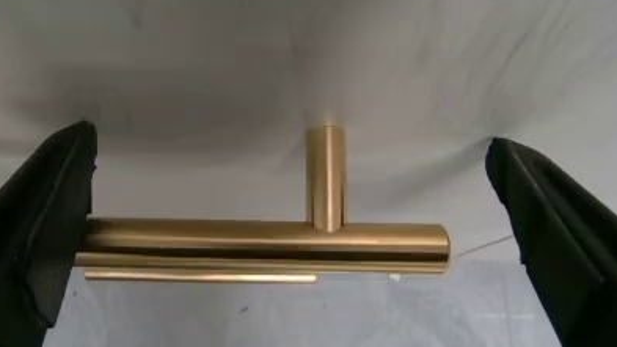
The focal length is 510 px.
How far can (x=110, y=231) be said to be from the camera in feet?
0.39

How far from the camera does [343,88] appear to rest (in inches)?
4.61

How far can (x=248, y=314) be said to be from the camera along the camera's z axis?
1.738ft

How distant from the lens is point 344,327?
538mm

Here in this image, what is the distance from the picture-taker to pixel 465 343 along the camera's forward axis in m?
0.55

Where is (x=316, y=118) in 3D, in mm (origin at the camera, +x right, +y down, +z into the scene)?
(2, -14, 130)

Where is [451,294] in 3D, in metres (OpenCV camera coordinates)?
(0.147, 0.126, 0.557)

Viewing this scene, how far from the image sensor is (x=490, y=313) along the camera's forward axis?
55.9cm

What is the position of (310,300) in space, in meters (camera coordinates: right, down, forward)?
(0.000, 0.132, 0.539)

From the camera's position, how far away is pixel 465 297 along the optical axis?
1.833 ft

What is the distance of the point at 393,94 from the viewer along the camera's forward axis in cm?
12.1

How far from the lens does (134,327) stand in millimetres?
515
